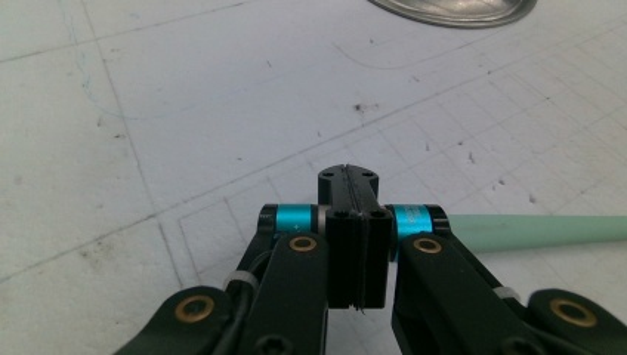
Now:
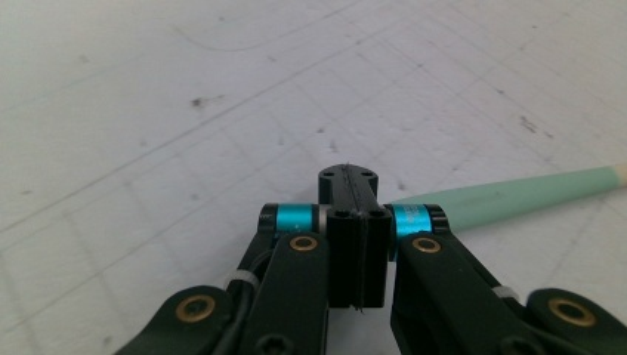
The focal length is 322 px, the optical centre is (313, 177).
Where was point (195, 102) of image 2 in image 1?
[357, 107]
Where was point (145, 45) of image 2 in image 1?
[313, 57]
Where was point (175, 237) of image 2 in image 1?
hidden
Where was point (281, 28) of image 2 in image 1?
[422, 54]
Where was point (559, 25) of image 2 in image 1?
out of view
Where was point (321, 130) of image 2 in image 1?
[461, 143]
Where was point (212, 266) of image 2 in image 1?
hidden
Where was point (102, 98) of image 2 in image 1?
[285, 95]
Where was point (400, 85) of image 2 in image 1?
[529, 113]
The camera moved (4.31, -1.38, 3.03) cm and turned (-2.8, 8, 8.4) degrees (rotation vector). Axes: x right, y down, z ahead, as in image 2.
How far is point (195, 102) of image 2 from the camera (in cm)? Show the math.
In image 1: (357, 107)
Lens distortion: small
Without the rotation = (357, 107) rotated by (2.8, -8, -8.4) degrees = (300, 88)
Parallax in x = 300 - 195 = 105 px
Pixels from centre = 300 - 313 = -13 px
Depth = (focal length * move right - pixels from centre * move ahead) / parallax = (322 * 4.31 - (-13) * 3.03) / 105 = (1387.82 - (-39.39)) / 105 = 1427.21 / 105 = 13.6 cm
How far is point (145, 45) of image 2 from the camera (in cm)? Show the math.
In image 1: (313, 57)
Lens distortion: small
Without the rotation = (313, 57) rotated by (2.8, -8, -8.4) degrees = (248, 42)
Parallax in x = 248 - 145 = 103 px
Pixels from centre = 248 - 313 = -65 px
Depth = (focal length * move right - pixels from centre * move ahead) / parallax = (322 * 4.31 - (-65) * 3.03) / 103 = (1387.82 - (-196.95)) / 103 = 1584.77 / 103 = 15.4 cm
